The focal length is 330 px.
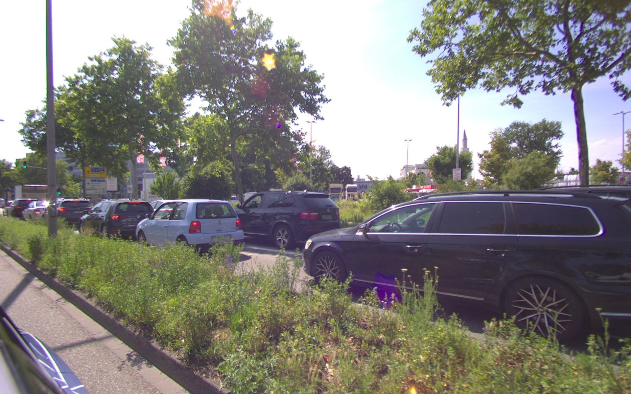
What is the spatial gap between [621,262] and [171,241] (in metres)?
7.96

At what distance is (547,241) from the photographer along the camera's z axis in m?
3.29

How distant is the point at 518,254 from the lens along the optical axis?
11.2 feet

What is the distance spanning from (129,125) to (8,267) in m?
20.4

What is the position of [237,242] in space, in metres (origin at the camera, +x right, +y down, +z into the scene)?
(-1.85, 1.13, 8.23)

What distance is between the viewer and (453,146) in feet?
124

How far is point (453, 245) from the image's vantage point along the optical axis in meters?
3.77

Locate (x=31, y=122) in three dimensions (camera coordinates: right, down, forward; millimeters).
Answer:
(-29247, -7476, 34379)

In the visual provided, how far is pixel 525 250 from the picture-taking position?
3.27 metres

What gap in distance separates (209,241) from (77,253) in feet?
9.24

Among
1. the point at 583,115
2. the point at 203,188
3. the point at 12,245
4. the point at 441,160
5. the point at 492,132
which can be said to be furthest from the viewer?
the point at 441,160

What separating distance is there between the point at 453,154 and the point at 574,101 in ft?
99.6

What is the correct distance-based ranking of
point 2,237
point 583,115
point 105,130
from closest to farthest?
1. point 583,115
2. point 2,237
3. point 105,130

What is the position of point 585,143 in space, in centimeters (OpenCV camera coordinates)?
(721, -134, 859)

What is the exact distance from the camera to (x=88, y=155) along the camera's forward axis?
132ft

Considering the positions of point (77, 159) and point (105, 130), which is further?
point (77, 159)

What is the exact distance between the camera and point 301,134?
716 inches

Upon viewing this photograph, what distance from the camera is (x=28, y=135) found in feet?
108

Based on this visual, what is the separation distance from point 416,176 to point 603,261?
60650 millimetres

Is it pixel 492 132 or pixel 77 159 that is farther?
pixel 77 159

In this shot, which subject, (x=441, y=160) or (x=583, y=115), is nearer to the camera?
(x=583, y=115)

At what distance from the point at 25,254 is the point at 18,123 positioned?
3393cm

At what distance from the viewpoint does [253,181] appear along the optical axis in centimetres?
7268
